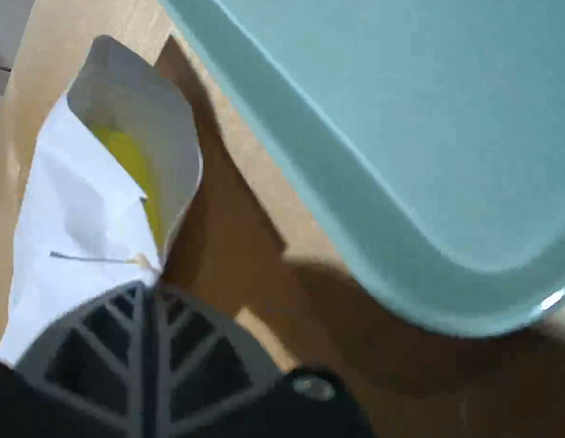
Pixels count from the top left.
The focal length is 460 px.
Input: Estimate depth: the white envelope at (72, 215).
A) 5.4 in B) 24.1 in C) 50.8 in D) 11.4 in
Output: A
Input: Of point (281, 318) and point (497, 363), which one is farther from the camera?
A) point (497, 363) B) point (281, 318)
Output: B
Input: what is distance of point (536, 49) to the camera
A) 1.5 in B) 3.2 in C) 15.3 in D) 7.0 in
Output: B
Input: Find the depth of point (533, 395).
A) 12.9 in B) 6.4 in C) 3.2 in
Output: C
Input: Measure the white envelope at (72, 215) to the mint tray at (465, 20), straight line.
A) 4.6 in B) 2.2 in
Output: A
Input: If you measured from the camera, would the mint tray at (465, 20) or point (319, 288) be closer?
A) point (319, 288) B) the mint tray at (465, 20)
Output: B
